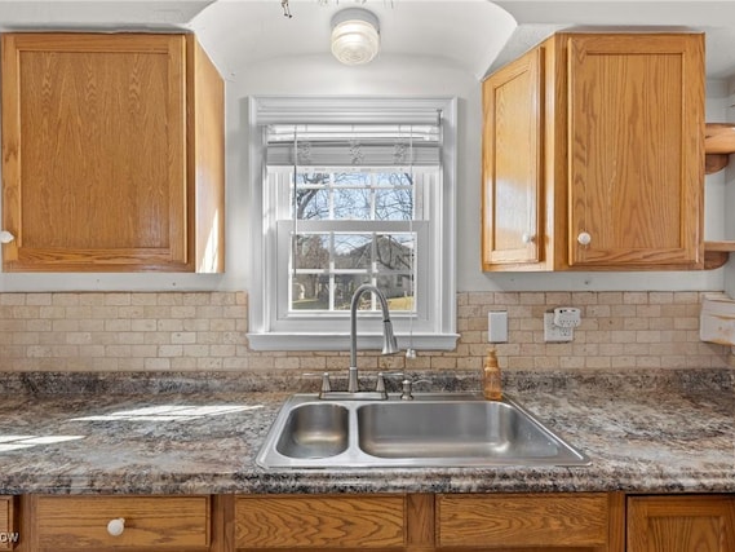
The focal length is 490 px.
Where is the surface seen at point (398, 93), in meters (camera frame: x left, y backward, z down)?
(-0.12, -1.91, -0.71)

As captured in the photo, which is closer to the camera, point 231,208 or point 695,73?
point 695,73

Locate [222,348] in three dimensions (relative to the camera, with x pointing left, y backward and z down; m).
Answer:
(0.56, -1.89, 0.28)

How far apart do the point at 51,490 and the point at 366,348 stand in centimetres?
109

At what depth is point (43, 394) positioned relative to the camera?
6.02ft

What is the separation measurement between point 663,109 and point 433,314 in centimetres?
104

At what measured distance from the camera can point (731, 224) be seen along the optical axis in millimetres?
1931

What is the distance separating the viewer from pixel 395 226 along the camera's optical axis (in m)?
2.00

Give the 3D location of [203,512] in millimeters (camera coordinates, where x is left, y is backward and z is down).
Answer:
(386, -1142, 556)

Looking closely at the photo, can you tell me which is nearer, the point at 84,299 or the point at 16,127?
the point at 16,127

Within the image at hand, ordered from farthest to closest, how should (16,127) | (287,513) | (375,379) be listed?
(375,379)
(16,127)
(287,513)

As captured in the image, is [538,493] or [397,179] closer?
[538,493]

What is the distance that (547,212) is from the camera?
1537 millimetres

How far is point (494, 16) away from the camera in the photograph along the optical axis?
1.55 meters

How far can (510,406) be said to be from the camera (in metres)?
1.68

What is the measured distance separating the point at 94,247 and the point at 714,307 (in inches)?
87.1

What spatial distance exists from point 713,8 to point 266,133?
5.07ft

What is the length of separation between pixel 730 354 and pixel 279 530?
1.84 m

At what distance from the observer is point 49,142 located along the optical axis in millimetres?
1470

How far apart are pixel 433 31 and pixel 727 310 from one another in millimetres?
1494

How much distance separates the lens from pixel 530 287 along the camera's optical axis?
6.32ft

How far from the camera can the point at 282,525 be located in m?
1.15

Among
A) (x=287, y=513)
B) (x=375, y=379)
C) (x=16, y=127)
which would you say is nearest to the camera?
(x=287, y=513)
